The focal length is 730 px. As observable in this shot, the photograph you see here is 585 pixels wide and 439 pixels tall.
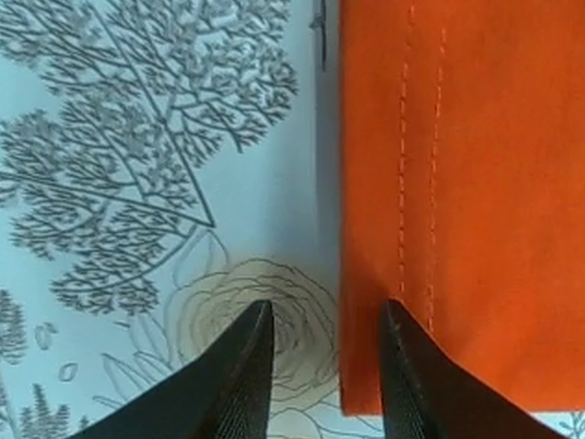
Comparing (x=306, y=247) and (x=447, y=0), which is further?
(x=306, y=247)

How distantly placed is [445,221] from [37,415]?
0.355 feet

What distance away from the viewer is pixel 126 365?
17.0cm

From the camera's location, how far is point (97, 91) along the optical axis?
145 mm

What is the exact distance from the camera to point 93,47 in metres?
0.14

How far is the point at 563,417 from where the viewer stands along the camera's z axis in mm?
167

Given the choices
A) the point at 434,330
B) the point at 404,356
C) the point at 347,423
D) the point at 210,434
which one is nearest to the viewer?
the point at 210,434

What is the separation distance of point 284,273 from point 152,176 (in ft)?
0.11

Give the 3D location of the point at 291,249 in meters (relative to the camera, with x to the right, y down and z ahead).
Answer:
(0.000, 0.006, 0.155)

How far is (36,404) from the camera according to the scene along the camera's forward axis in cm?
17.6

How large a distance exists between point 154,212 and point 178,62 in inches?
1.27

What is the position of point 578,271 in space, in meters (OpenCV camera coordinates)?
(0.058, 0.011, 0.145)

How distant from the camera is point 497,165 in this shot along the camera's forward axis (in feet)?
0.46

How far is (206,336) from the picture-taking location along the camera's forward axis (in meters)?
0.17

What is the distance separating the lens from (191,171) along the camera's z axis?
15.0 cm

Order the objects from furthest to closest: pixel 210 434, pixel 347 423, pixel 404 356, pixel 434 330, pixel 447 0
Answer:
1. pixel 347 423
2. pixel 434 330
3. pixel 447 0
4. pixel 404 356
5. pixel 210 434

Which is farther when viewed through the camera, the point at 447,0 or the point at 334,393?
the point at 334,393

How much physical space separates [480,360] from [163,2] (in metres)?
0.10

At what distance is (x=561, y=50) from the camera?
130 mm

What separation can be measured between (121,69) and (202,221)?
3.5 cm

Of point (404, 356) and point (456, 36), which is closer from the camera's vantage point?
point (404, 356)

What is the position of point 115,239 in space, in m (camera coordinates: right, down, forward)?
(-0.038, 0.004, 0.157)
